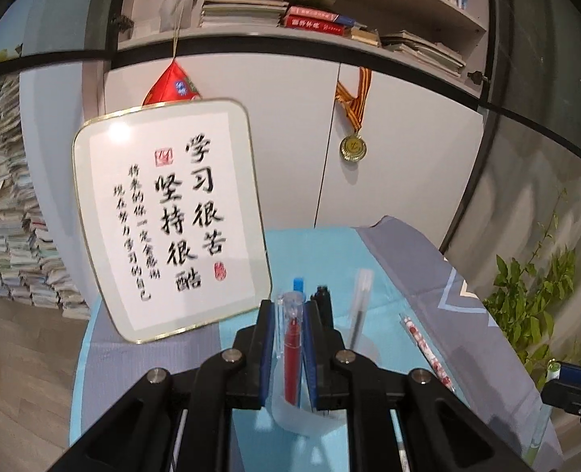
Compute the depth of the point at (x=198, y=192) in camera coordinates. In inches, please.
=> The depth is 9in.
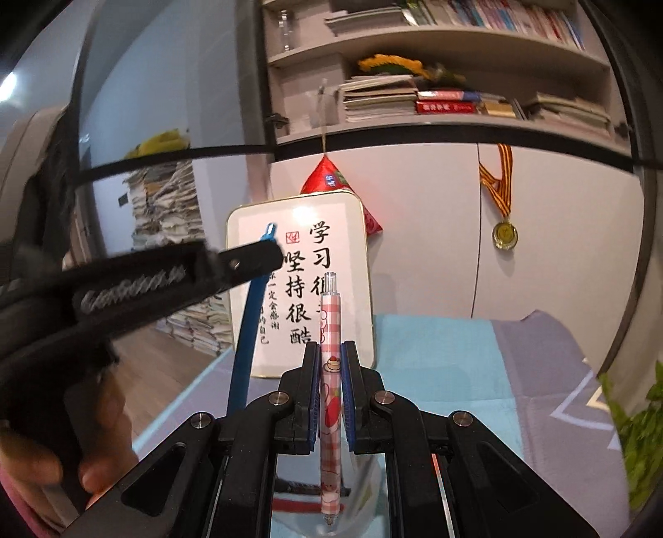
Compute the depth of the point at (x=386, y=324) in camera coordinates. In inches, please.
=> The depth is 16in.
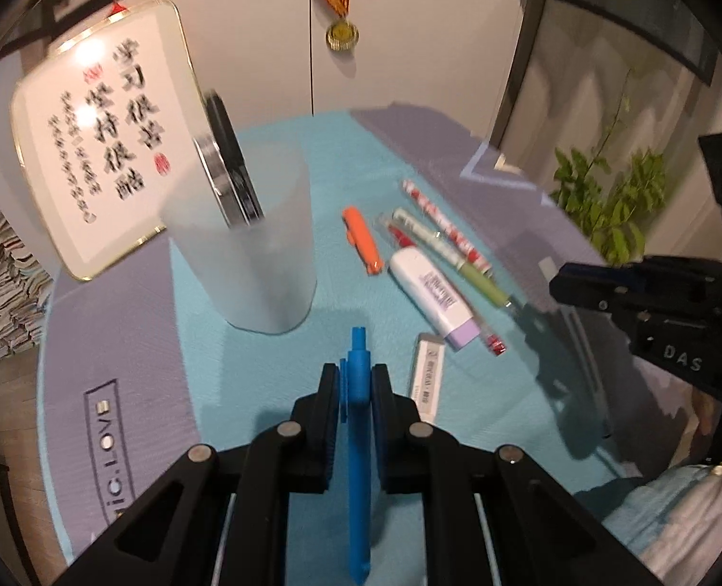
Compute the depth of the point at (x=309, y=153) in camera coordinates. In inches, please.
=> The depth is 12in.
